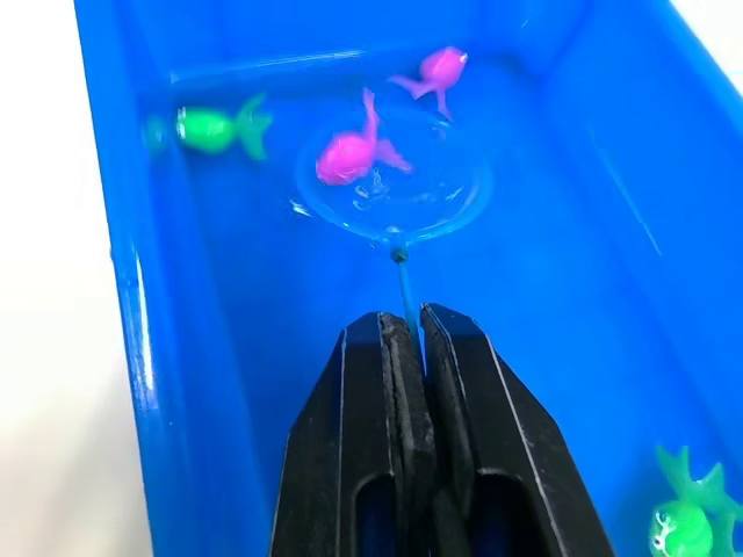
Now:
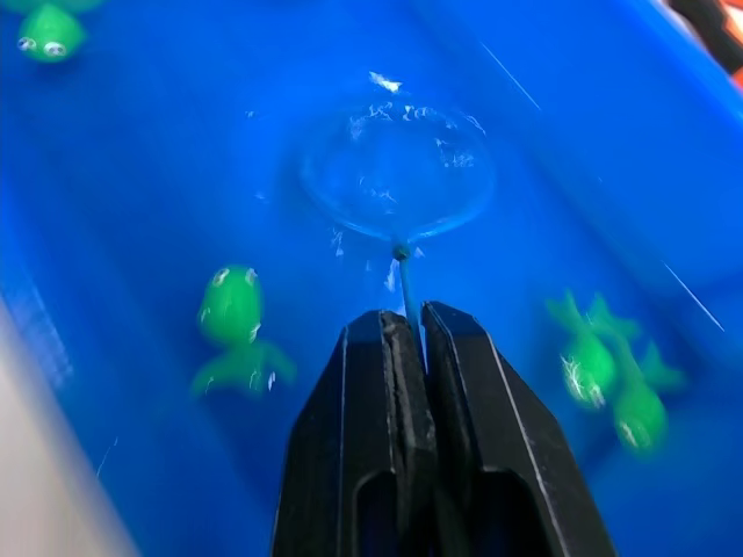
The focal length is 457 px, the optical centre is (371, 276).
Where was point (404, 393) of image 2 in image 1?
on the gripper
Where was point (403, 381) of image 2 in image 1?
on the gripper
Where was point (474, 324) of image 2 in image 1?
on the gripper
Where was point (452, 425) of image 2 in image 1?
on the gripper
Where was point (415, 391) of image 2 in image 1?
on the gripper
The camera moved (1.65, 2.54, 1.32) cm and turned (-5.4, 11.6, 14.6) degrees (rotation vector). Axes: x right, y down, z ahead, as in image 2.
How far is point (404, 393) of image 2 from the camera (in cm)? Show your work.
Match in image 1: it moves with the camera, so can't triangulate
Estimated depth ≈ 6.6 cm
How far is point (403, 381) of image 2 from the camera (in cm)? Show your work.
Match in image 1: it moves with the camera, so can't triangulate
Estimated depth ≈ 6.8 cm
